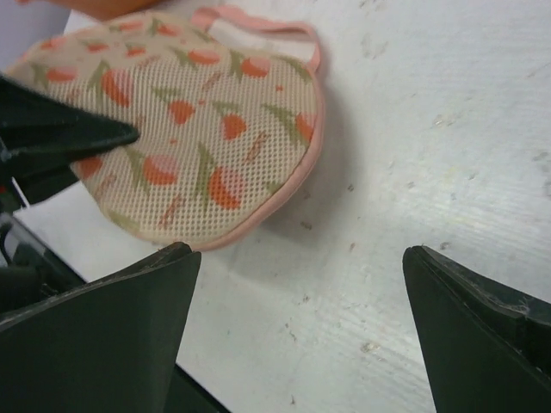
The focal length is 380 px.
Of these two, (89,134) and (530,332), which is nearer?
(530,332)

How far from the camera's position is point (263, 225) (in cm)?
30.7

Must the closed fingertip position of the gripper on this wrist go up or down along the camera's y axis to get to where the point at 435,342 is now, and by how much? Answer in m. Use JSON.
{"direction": "down", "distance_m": 0.024}

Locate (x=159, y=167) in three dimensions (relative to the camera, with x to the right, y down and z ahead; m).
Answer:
(-0.075, -0.025, 0.249)

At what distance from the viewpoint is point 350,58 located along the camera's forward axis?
288 millimetres

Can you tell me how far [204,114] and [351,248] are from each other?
13.7 cm

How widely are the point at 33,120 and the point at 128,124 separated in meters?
0.055

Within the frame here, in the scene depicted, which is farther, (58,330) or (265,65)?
(265,65)

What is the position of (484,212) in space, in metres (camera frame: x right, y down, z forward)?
(0.122, 0.003, 0.209)

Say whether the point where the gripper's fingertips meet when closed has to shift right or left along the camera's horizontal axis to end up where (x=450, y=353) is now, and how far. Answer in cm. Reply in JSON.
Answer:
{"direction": "right", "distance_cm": 3.9}

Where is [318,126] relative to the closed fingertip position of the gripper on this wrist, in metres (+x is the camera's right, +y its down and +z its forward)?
(0.018, -0.069, 0.091)

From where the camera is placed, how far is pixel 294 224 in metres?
0.288

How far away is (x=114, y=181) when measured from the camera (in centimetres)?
25.3

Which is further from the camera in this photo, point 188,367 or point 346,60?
point 188,367

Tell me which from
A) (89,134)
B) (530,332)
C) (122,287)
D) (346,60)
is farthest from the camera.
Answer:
(346,60)

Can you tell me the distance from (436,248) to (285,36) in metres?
0.231

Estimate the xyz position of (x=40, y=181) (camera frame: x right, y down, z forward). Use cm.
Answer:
(-15.4, -1.6, 25.7)

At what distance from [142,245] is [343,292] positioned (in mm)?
235

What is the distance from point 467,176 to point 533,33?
95 millimetres

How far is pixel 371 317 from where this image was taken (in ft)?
0.779

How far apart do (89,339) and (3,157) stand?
18.8 centimetres

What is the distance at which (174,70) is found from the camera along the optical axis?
0.288m

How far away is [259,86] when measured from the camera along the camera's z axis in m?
0.265

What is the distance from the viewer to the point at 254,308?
29.7cm

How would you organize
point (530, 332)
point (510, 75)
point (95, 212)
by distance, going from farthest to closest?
point (95, 212), point (510, 75), point (530, 332)

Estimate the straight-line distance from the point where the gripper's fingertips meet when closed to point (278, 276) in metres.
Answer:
0.144

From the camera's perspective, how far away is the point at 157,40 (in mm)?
319
